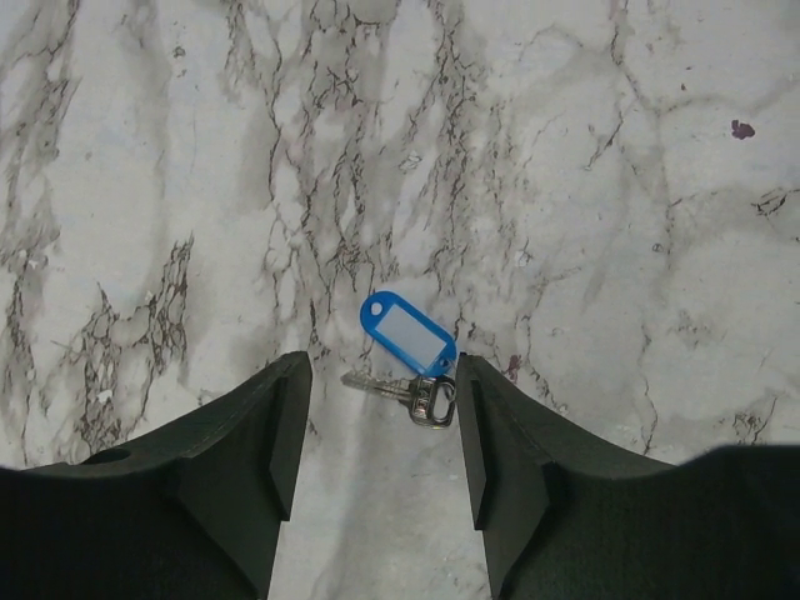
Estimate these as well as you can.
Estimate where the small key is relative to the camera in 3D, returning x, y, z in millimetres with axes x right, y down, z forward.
(6, 38, 216)

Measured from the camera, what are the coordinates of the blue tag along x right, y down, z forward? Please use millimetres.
(-5, 7, 222)

